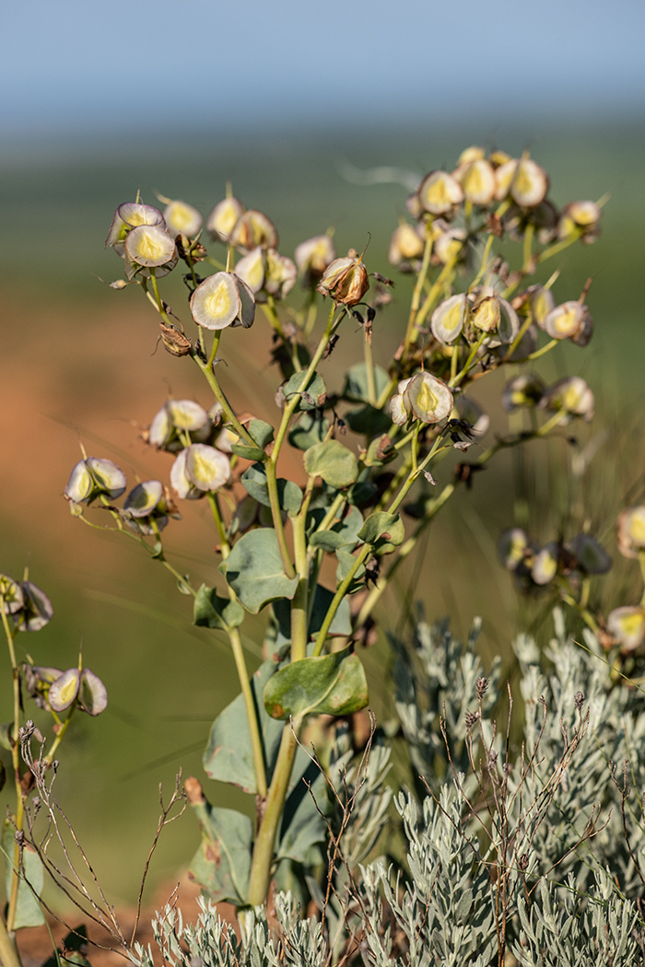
Q1. What's the span of the green stem at (242, 665) along its longest direction? (in inches) Roughly is fine. Format: JSON
A1. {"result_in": 4}

Q2. distance camera the papery seed capsule at (222, 302)
(in inches) Roughly is fine. Format: JSON
A2. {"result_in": 14}

Q3. How far off is the broad oval leaf at (238, 738) from whoever took this picture? (in inches) Roughly is fine. Format: JSON
A3. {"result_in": 17}

Q4. Can I get the width of the broad oval leaf at (238, 738)? (in inches) Roughly is fine. Format: JSON
A4. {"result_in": 1}

Q5. Planning a pinch grasp: is the papery seed capsule at (222, 302) narrower than the 2 inches finger gap? Format: JSON
A5. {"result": true}

